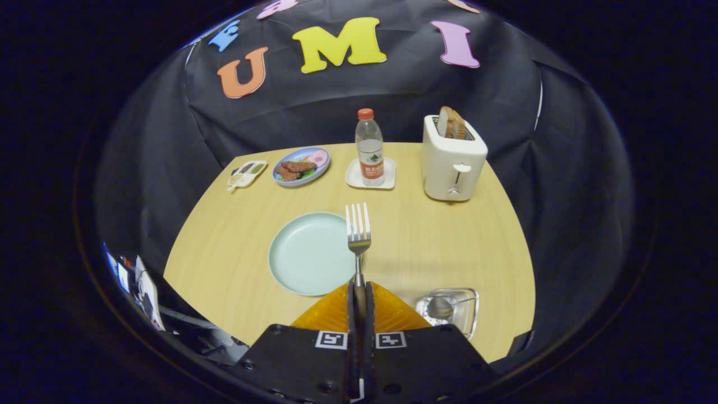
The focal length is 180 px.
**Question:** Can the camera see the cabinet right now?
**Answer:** No

**Question:** Locate the white coaster with one point. It may not be in the frame, in which case answer 'not visible'.
**Answer:** (389, 180)

**Question:** Locate the small divided dish and estimate the distance from the camera (cm). It may not be in the frame, in which case answer 'not visible'.
**Answer:** (245, 173), 61 cm

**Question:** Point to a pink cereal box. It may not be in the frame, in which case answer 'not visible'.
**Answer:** not visible

